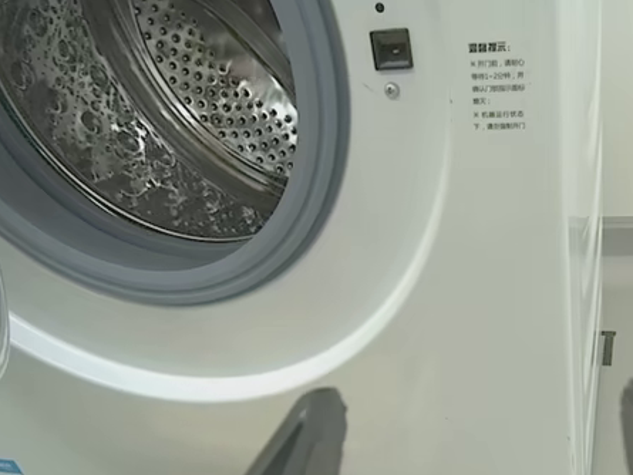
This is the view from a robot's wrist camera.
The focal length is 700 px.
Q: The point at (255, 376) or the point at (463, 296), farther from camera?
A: the point at (255, 376)
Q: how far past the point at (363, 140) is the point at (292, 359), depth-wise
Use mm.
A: 104 millimetres
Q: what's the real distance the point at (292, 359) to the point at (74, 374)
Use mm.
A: 180 millimetres
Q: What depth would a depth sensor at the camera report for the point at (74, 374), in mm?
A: 599 millimetres
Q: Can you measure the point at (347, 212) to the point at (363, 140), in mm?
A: 51 millimetres
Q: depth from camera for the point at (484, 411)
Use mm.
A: 469 millimetres
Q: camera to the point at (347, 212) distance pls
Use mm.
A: 459 millimetres
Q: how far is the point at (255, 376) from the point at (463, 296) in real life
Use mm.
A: 196 millimetres
